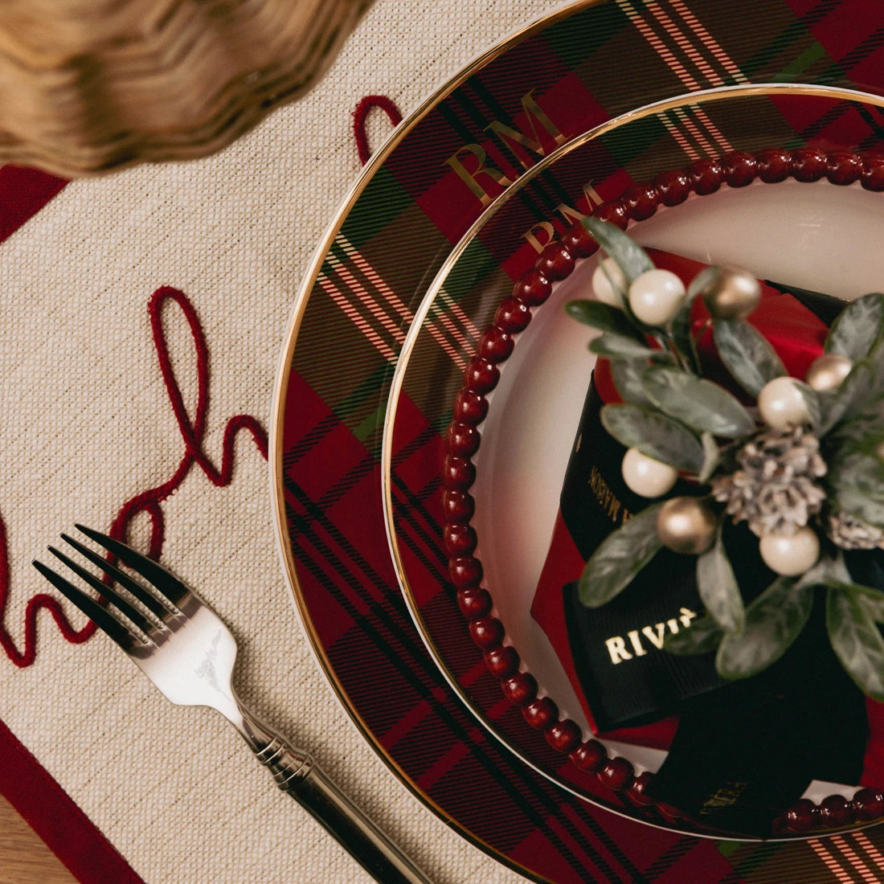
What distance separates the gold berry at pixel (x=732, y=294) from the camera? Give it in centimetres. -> Depth: 27.9 centimetres.
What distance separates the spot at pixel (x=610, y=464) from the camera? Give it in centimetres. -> Depth: 33.8 centimetres.
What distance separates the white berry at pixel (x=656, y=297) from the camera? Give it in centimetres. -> Depth: 27.0 centimetres.
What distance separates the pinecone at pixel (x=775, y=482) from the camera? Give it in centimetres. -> Depth: 25.5 centimetres.
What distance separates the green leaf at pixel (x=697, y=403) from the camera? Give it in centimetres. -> Depth: 25.8 centimetres.
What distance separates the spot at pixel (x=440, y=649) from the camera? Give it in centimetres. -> Depth: 38.6 centimetres.
